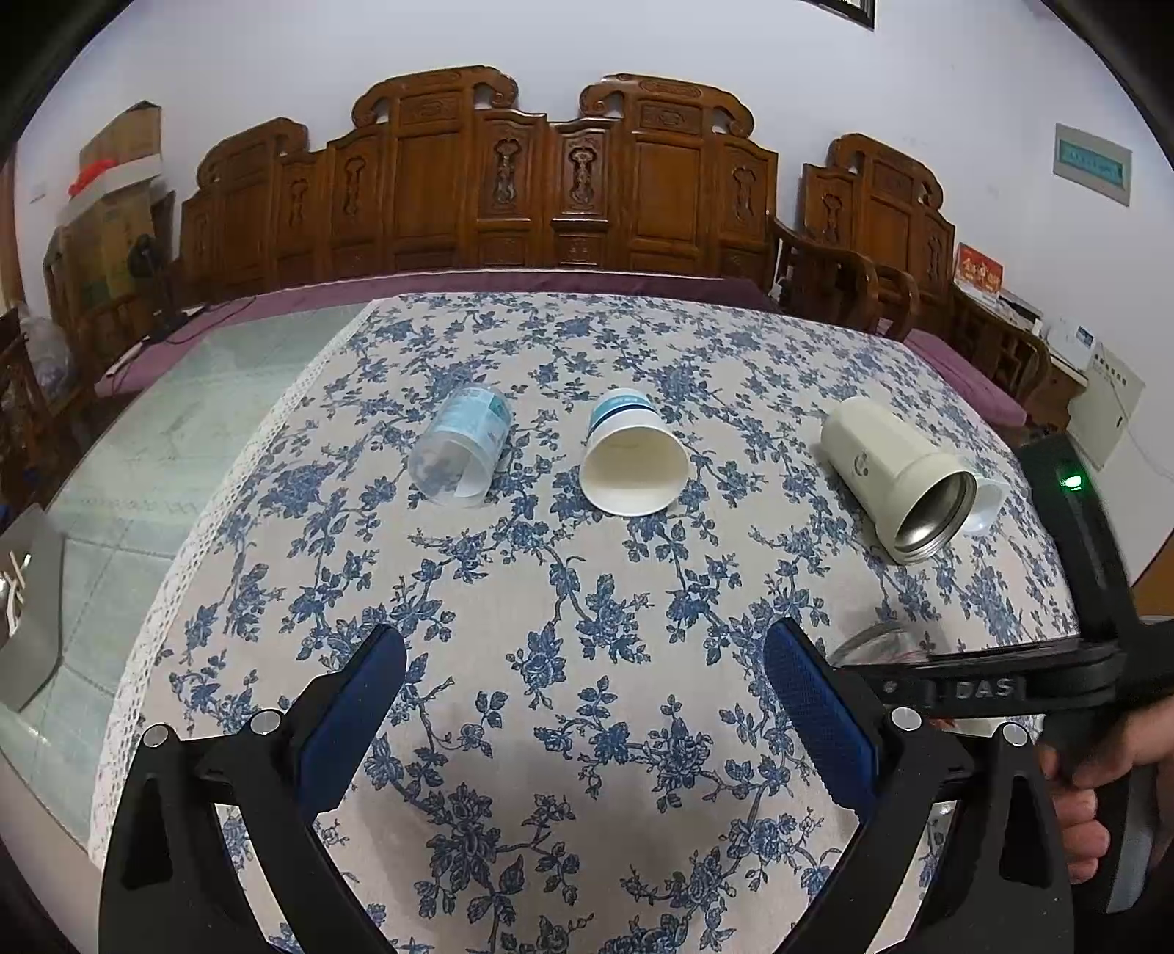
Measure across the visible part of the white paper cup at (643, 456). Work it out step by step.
Physical size ≈ 6.9 cm
Edge pixels: (585, 445), (689, 466)
Size in the image = √((689 - 585)² + (466 - 445)²) = 106 px
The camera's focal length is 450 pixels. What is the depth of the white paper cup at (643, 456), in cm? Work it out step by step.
Distance from the camera = focal length × physical size / size in the image = 450 × 6.9 / 106 = 29.3 cm
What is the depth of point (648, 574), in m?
0.275
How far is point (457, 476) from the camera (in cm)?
30.4
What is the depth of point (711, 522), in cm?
31.2
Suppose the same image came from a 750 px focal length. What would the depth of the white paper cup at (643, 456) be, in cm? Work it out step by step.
Distance from the camera = focal length × physical size / size in the image = 750 × 6.9 / 106 = 48.8 cm
